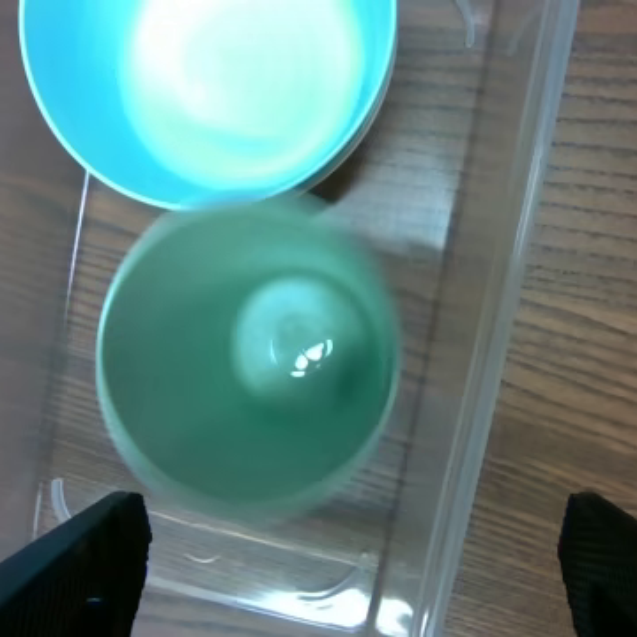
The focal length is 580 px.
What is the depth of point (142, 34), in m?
0.218
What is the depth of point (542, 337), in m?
0.236
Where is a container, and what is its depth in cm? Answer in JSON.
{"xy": [340, 572], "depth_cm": 25.1}
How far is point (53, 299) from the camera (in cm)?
25.8
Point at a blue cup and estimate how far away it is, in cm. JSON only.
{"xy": [211, 96], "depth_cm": 22.3}
